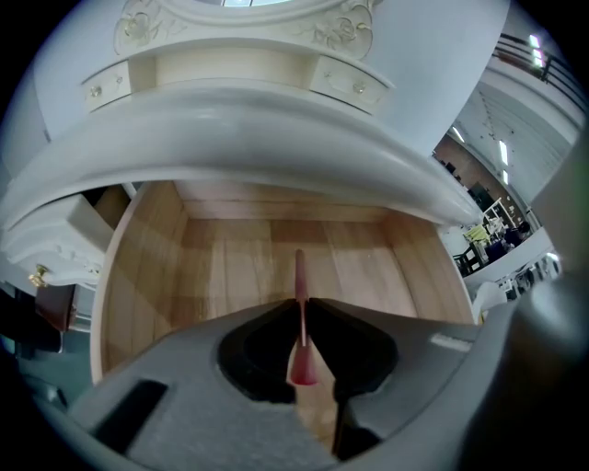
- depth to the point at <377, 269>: 18 centimeters
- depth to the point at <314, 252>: 17 centimeters
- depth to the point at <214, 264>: 13 centimeters
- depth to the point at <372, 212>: 20 centimeters
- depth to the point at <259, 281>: 13 centimeters
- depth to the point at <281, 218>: 18 centimeters
